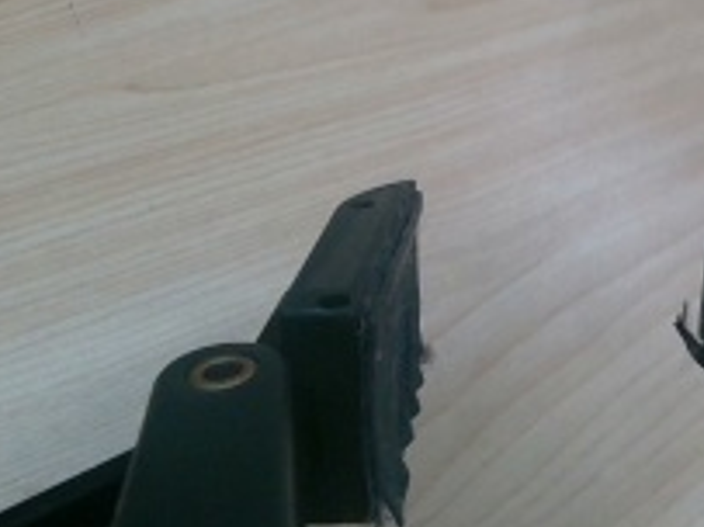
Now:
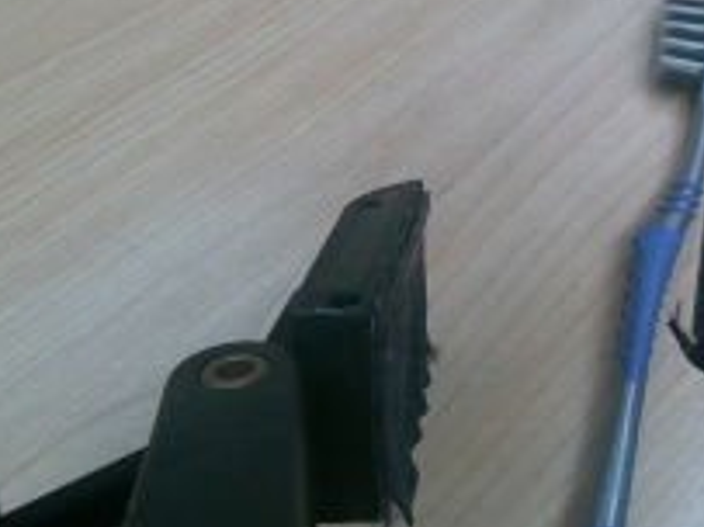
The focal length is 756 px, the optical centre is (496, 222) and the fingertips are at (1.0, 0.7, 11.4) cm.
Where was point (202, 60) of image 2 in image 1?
[395, 111]
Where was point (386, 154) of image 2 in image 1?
[554, 235]
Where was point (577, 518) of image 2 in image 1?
out of view
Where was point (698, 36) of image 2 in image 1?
out of view
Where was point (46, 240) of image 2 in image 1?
[212, 233]
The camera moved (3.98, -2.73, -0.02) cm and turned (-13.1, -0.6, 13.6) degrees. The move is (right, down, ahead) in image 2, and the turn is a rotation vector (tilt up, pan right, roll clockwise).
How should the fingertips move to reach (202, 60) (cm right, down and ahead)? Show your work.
Same point in image 1: (395, 111)
Lens distortion: small
With the camera's turn undone = (395, 111) rotated by (13.1, 0.6, -13.6) degrees = (351, -45)
Parallax in x = 351 - 202 = 149 px
Pixels from centre = 351 - 496 = -145 px
Depth = (focal length * move right - pixels from centre * move ahead) / parallax = (756 * 3.98 - (-145) * (-0.02)) / 149 = (3008.88 - 2.9) / 149 = 3005.98 / 149 = 20.2 cm
Right of the camera = (x - centre x) * depth / focal length = (202 - 496) * 20.2 / 756 = -7.9 cm
Down from the camera = (y - centre y) * depth / focal length = (60 - 222) * 20.2 / 756 = -4.3 cm
From the fingertips = (right, down, depth) - fingertips = (-7.9, -4.3, 20.2) - (1.0, 0.7, 11.4) = (-8.9, -5.0, 8.8) cm
Is that point where the fingertips would close? no
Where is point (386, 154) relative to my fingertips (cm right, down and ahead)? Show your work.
Same point in image 1: (554, 235)
Lens distortion: small
With the camera's turn undone = (554, 235) rotated by (13.1, 0.6, -13.6) degrees = (544, 46)
Parallax in x = 544 - 386 = 158 px
Pixels from centre = 544 - 496 = 48 px
Depth = (focal length * move right - pixels from centre * move ahead) / parallax = (756 * 3.98 - 48 * (-0.02)) / 158 = (3008.88 - (-0.96)) / 158 = 3009.84 / 158 = 19.0 cm
Right of the camera = (x - centre x) * depth / focal length = (386 - 496) * 19.0 / 756 = -2.8 cm
Down from the camera = (y - centre y) * depth / focal length = (154 - 222) * 19.0 / 756 = -1.7 cm
From the fingertips = (right, down, depth) - fingertips = (-2.8, -1.7, 19.0) - (1.0, 0.7, 11.4) = (-3.8, -2.4, 7.6) cm
Is that point where the fingertips would close? no
